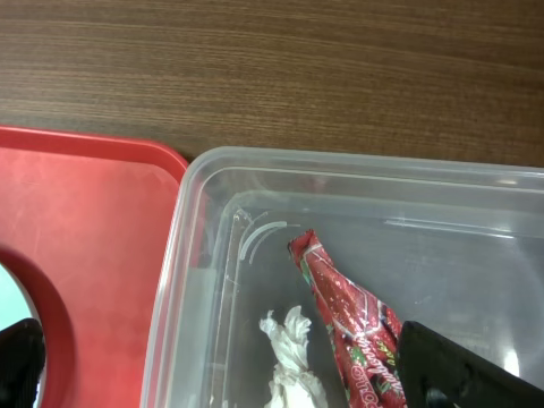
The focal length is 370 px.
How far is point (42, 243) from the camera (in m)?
0.268
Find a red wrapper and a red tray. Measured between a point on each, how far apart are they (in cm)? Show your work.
Red wrapper: at (363, 323), depth ≈ 21.3 cm
Red tray: at (58, 198), depth ≈ 27.2 cm
Gap in the image plane ≈ 21.6 cm
Depth gap = 27.2 - 21.3 = 5.9 cm
Straight-line distance = √(gap in the image plane² + depth gap²) = √(21.6² + 5.9²) = 22.4 cm
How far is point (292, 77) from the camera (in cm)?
26.5
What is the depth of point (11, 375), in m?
0.081
